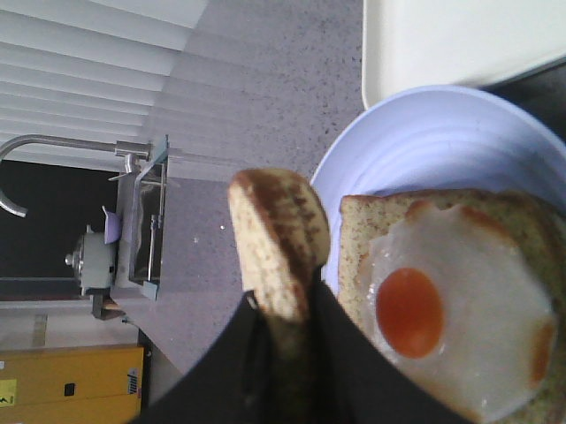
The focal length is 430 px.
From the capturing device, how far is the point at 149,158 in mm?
1181

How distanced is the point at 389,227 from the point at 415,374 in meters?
0.072

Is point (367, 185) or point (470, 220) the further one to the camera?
point (367, 185)

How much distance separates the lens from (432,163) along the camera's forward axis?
0.227 metres

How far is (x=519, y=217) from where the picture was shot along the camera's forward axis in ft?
0.525

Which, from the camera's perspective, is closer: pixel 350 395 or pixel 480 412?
pixel 350 395

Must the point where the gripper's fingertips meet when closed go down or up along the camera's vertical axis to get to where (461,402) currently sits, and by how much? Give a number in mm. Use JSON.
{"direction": "down", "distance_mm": 44}

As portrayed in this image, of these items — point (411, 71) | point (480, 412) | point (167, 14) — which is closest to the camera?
point (480, 412)

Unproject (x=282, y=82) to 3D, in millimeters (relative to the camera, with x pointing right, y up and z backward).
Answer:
(2, 118, -432)

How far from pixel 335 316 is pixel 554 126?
0.143 metres

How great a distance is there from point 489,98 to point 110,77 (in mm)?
1027

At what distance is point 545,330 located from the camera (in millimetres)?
145

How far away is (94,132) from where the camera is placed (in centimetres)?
144.2

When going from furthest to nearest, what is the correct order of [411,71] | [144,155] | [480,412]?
1. [144,155]
2. [411,71]
3. [480,412]

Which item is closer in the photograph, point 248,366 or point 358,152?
point 248,366

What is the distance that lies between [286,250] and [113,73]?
1047 millimetres

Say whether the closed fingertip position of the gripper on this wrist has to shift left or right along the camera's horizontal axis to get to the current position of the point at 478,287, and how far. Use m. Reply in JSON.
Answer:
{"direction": "right", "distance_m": 0.071}

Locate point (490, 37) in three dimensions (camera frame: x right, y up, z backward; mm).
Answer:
(100, 78, -208)

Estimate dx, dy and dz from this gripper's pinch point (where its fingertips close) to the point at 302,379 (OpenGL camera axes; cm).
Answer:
(0.2, -0.5, 2.6)

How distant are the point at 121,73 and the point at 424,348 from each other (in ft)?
3.306

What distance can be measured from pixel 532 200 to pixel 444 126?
65mm

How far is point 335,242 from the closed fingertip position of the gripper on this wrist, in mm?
184

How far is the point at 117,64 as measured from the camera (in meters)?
0.970

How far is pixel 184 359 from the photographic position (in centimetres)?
66.4

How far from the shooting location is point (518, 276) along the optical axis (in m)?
0.153

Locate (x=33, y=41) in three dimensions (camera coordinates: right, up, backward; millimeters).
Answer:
(-485, 316, -863)

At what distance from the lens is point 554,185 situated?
6.13 inches
